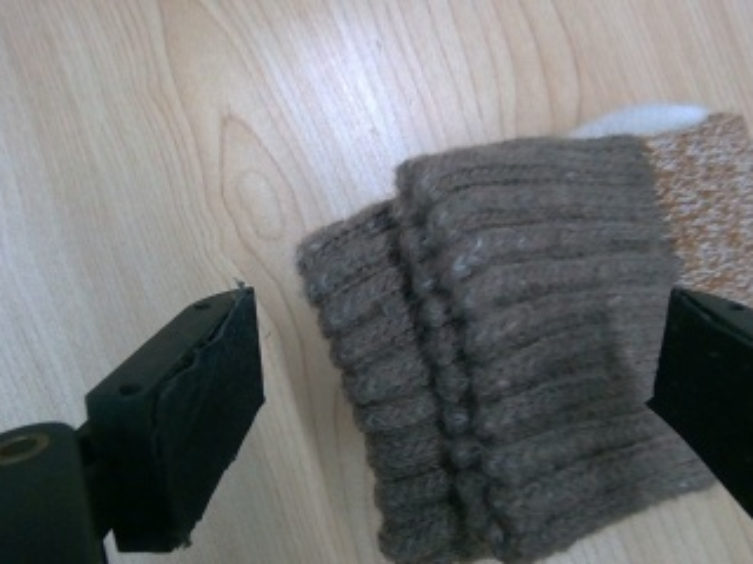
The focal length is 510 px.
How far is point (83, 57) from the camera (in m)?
0.16
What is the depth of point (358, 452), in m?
0.17
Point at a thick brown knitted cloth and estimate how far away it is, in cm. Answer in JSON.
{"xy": [490, 283], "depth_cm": 9.6}
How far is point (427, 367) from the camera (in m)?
0.11
